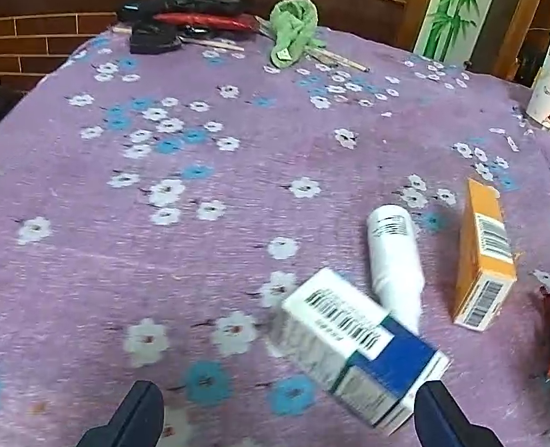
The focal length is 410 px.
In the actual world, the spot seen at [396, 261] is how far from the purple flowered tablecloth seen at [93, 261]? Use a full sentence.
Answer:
The segment joining the spot seen at [396, 261] and the purple flowered tablecloth seen at [93, 261] has a length of 17.4 cm.
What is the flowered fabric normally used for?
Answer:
Covering a surface
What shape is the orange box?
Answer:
A slim rectangular block
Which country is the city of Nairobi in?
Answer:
Nairobi is in Kenya.
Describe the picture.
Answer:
A purple flowered cloth holds a white and blue box, a white tube-like container and an orange box, with a green item and some dark objects toward the back.
